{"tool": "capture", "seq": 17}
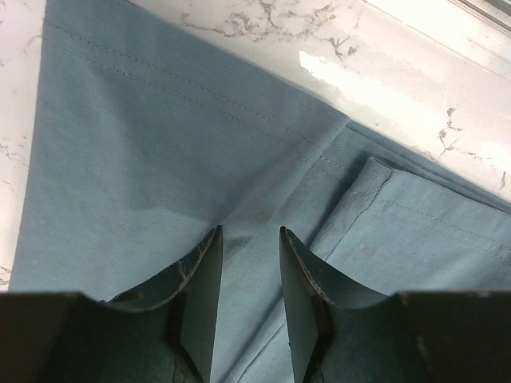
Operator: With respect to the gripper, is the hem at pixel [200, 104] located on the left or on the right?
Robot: Left
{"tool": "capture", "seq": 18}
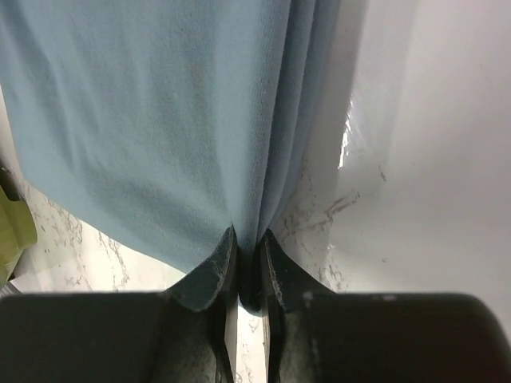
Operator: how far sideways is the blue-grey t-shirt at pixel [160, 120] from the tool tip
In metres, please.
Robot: 0.050 m to the left
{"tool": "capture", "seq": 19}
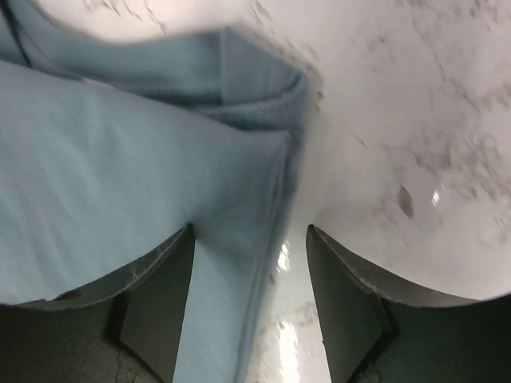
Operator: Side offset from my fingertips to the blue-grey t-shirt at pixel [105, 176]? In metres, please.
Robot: 0.077 m to the left
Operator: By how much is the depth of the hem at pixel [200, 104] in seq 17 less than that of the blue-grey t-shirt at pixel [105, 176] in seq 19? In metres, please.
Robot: 0.031 m
